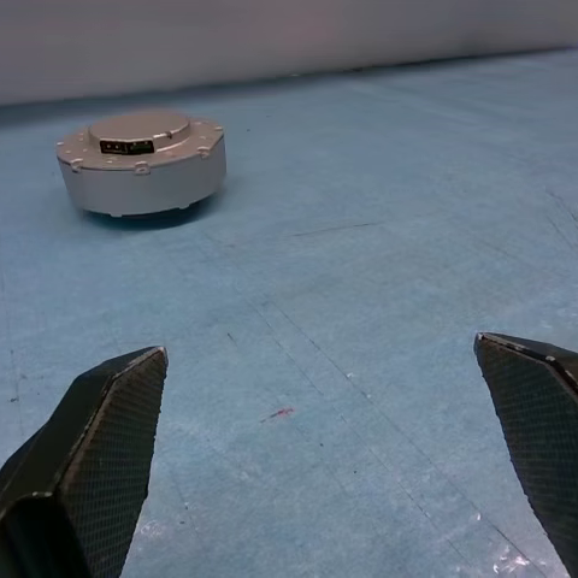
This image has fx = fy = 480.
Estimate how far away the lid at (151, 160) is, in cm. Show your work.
Actual size ≈ 9.0 cm
Endpoints: (63, 177), (224, 148)
Size in the image = √((224 - 63)² + (177 - 148)²) = 164 px
Depth = focal length · actual size / size in the image = 480 · 9.0 / 164 = 26.3 cm
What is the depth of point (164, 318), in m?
0.198
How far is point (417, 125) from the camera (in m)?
0.412
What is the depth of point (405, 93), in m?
0.502
